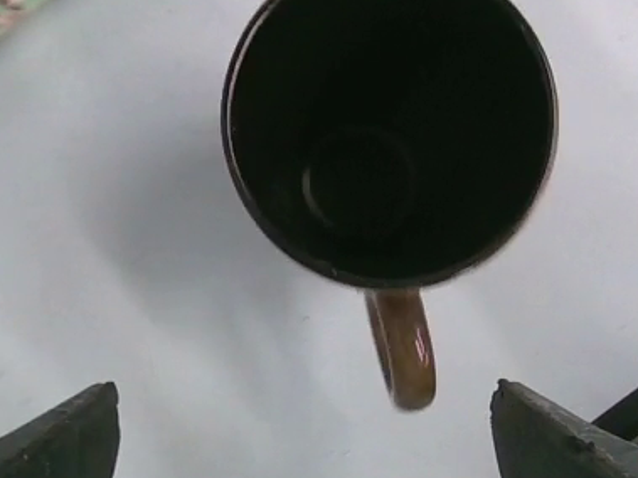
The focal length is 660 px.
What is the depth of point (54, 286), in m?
0.215
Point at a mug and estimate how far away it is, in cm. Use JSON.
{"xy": [389, 113], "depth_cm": 19.6}
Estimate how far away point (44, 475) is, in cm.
10.8
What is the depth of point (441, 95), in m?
0.168
